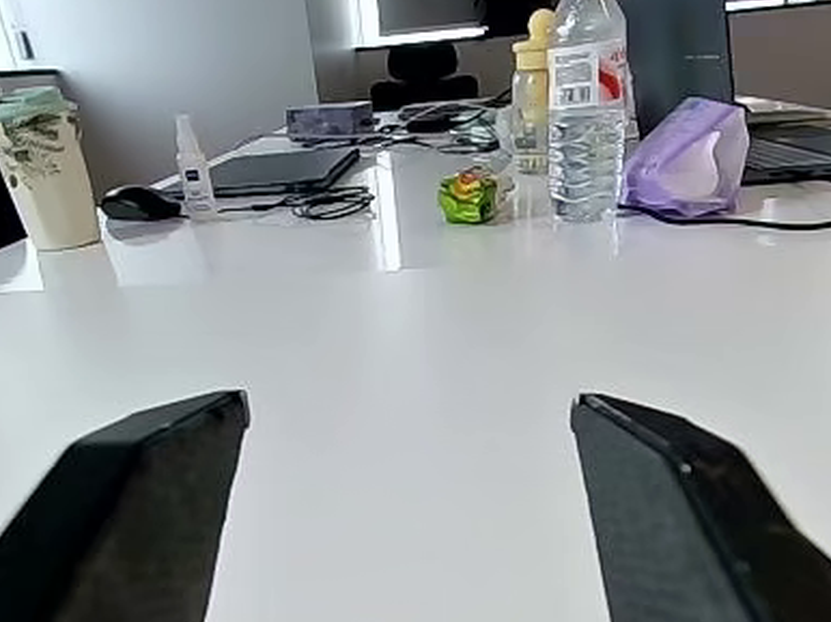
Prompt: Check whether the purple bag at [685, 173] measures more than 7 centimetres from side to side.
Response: yes

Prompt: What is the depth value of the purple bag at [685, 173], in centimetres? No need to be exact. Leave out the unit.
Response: 57

